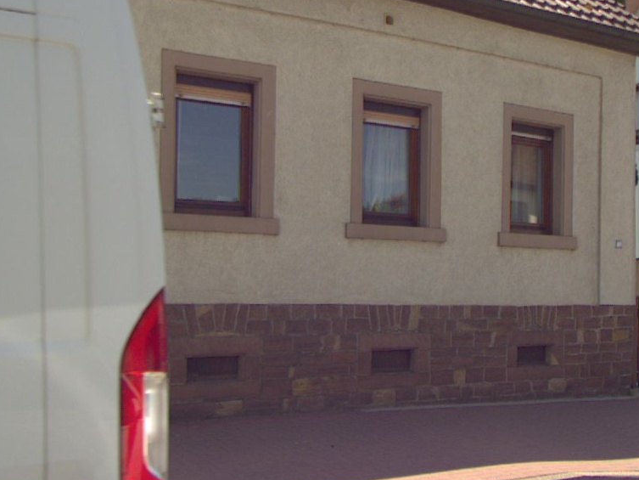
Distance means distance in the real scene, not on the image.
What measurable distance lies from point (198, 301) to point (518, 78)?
918cm

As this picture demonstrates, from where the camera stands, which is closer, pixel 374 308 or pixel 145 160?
pixel 145 160

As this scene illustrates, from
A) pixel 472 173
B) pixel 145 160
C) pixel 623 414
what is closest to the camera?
pixel 145 160

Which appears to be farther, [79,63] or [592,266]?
[592,266]

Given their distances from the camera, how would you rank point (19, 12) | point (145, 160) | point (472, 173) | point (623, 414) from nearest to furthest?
point (19, 12) < point (145, 160) < point (623, 414) < point (472, 173)

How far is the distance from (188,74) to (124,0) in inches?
8.9

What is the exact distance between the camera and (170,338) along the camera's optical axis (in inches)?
79.5

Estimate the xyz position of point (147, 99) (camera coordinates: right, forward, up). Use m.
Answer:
(-0.42, 2.07, 0.33)

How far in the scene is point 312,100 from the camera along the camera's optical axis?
7.38 feet

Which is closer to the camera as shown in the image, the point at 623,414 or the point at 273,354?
the point at 273,354

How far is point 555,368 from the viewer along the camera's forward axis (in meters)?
10.7

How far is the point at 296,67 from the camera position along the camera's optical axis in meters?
2.31

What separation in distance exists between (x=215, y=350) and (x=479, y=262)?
330 inches

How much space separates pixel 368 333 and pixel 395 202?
1.83m

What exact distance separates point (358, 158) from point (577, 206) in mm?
3259

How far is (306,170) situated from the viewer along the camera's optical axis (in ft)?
7.43

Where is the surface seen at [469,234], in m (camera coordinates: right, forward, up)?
(1.81, 10.08, 0.06)

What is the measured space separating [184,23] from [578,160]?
9725mm

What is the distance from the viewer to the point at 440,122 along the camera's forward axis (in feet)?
32.3

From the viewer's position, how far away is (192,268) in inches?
80.9

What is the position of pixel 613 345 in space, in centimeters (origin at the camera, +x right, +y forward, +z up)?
(401, 1131, -138)

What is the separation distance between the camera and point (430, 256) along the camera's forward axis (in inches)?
384

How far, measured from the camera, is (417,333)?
962 centimetres
